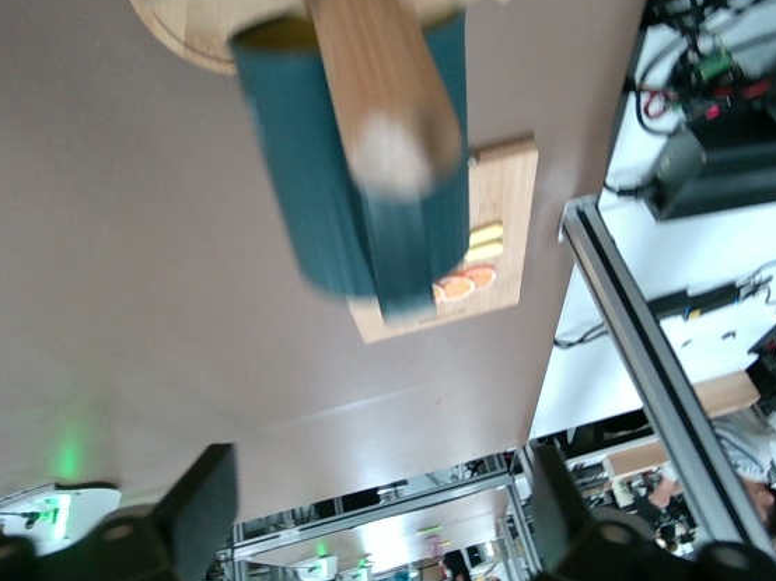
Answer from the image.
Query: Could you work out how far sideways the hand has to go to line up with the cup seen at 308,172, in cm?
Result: 1.7 cm left, roughly.
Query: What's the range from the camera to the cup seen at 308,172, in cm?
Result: Maybe 13.7 cm.
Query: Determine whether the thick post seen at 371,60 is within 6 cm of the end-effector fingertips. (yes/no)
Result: No.
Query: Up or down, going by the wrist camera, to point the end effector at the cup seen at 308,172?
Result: Head up to aim at the cup seen at 308,172.
